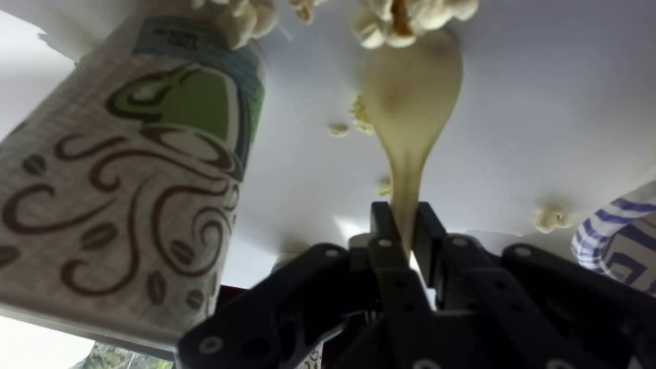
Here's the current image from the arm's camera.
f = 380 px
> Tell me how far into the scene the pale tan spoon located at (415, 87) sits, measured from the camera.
139 mm or so.
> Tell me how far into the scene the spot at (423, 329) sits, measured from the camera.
79 mm or so.
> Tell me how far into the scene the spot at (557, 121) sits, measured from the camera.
153 mm or so.
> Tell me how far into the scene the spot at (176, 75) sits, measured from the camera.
119 mm or so.
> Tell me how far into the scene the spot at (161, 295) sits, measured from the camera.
96 mm or so.
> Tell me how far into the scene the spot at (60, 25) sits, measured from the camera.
167 mm or so.
